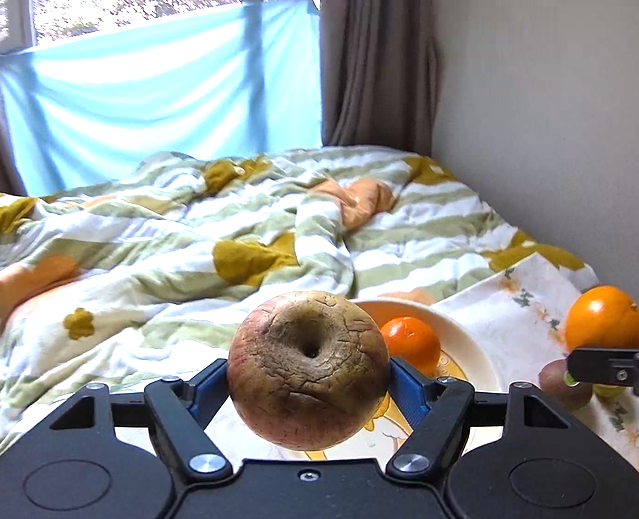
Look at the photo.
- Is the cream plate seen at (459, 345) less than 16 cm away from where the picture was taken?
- no
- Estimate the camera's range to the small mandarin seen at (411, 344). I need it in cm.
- 26.1 cm
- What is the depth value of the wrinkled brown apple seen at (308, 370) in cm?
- 11.5 cm
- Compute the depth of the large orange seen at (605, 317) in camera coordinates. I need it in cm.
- 12.3 cm
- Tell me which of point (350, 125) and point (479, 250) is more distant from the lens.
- point (350, 125)
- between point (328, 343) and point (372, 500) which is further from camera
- point (328, 343)
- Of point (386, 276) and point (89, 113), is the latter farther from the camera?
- yes
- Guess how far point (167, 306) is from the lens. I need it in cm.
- 59.4 cm
